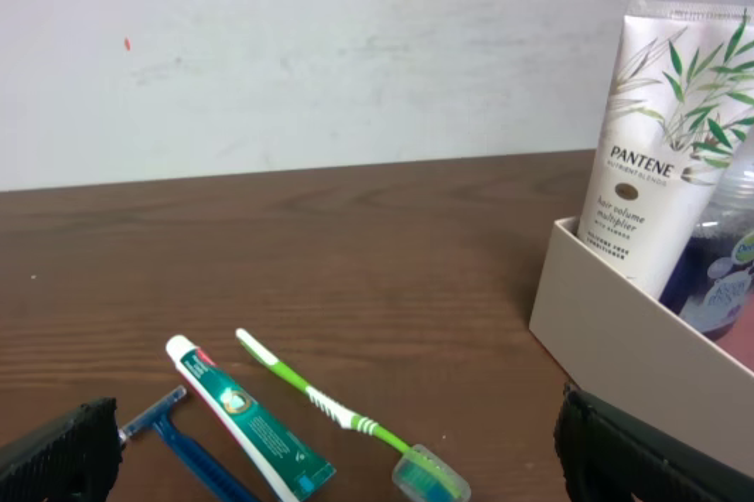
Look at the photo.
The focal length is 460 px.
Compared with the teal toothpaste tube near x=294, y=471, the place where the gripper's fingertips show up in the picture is higher.
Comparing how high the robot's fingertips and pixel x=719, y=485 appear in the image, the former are higher.
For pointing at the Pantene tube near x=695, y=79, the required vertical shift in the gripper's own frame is up.
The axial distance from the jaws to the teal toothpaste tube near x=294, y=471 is 10.1 centimeters.
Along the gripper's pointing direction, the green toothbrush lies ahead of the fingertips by 8.9 centimeters.
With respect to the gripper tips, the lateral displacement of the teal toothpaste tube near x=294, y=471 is 1.7 centimeters left.
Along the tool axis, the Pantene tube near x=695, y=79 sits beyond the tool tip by 14.2 centimeters.
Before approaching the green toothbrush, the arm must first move 5.4 centimeters right and 13.6 centimeters down.
